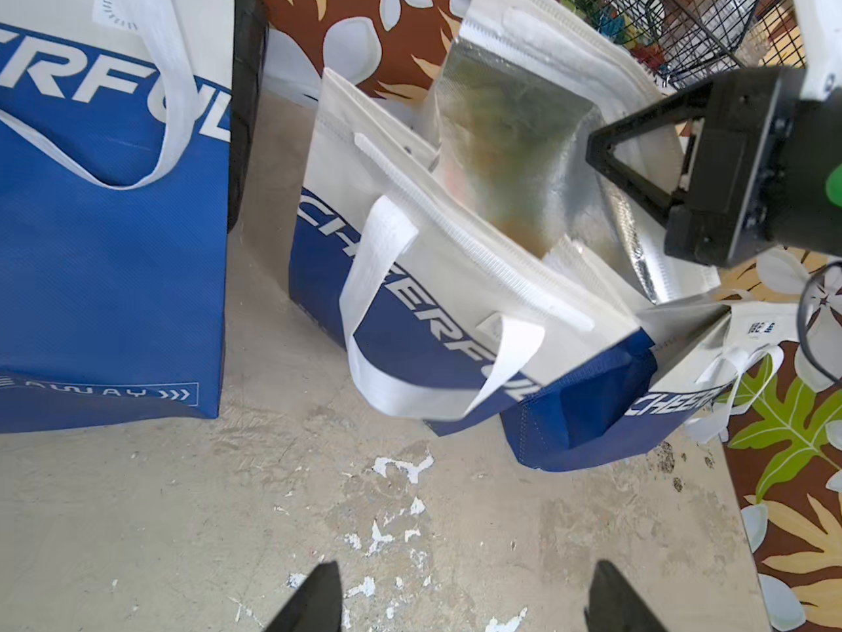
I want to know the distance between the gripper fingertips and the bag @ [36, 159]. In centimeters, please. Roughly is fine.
27 cm

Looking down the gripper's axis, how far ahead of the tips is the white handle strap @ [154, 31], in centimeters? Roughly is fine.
21 cm

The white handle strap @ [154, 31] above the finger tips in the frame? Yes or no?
yes

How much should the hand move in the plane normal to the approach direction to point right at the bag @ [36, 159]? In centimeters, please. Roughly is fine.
21 cm to the left and 6 cm up

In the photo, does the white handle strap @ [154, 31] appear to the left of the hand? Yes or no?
yes

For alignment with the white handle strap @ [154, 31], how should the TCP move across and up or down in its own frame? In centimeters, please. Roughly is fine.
16 cm to the left and 12 cm up

